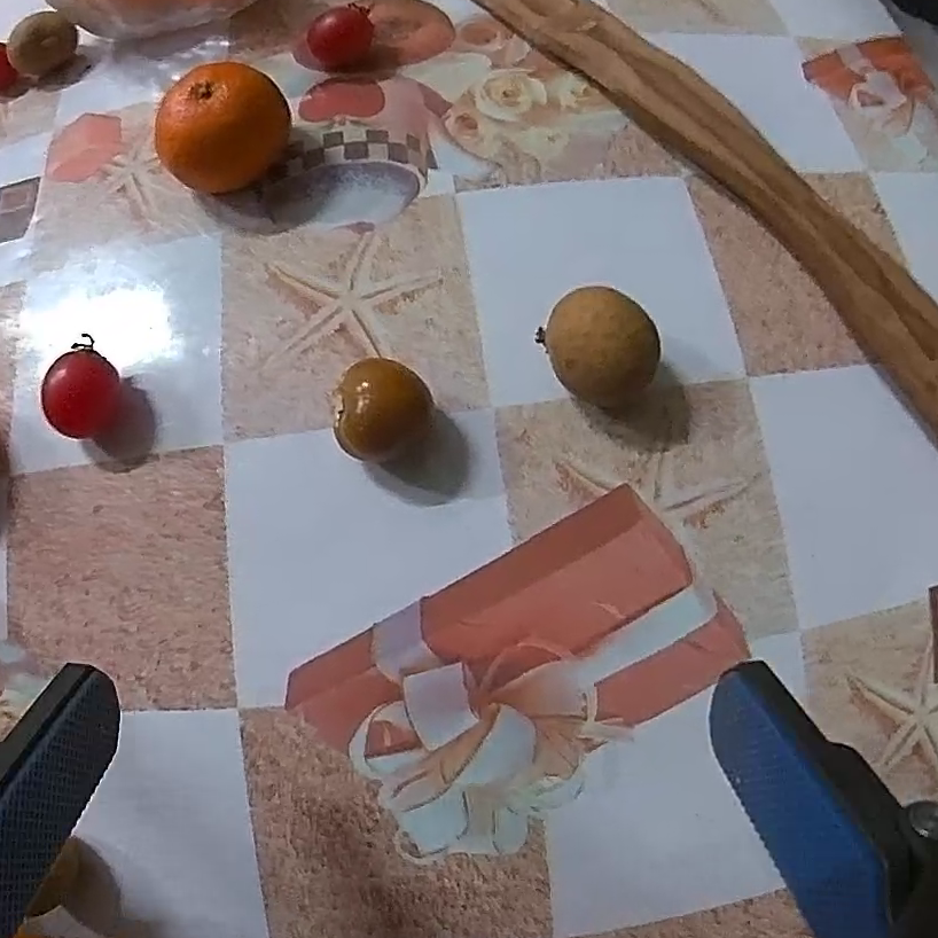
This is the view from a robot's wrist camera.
how wide the tan round fruit at pixel x=598, y=336 is, in m?
=> Around 0.027 meters.
What is the depth value of the long wooden stick at pixel x=630, y=77, in m?
=> Around 0.175 meters.
Estimate the real-world distance between the tan round fruit at pixel x=598, y=336 and the long wooden stick at pixel x=630, y=77. I need it in m.
=> Around 0.094 meters.
Distance of the tan round fruit at pixel x=598, y=336 from the lens, in m?
=> Around 0.145 meters.
